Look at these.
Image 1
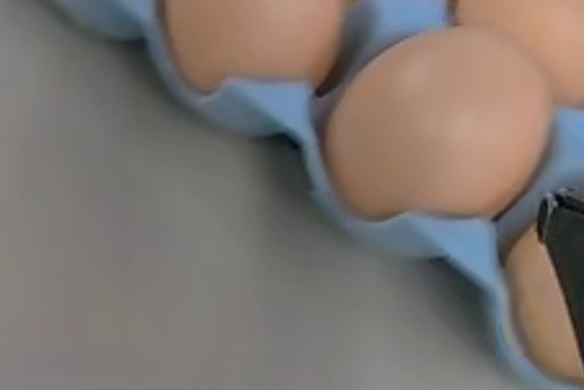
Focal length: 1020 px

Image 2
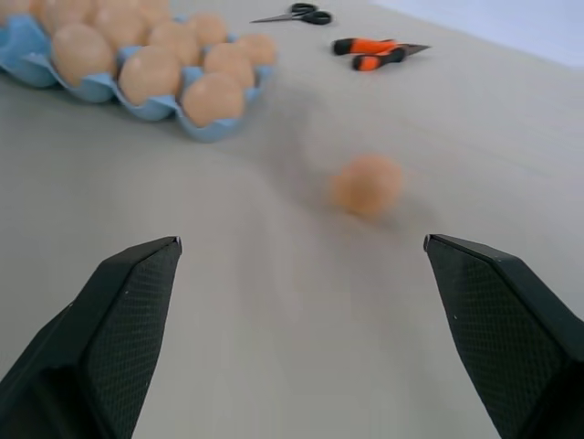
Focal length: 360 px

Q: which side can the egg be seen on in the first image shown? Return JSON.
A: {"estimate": "right"}
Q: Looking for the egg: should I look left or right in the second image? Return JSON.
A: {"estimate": "left"}
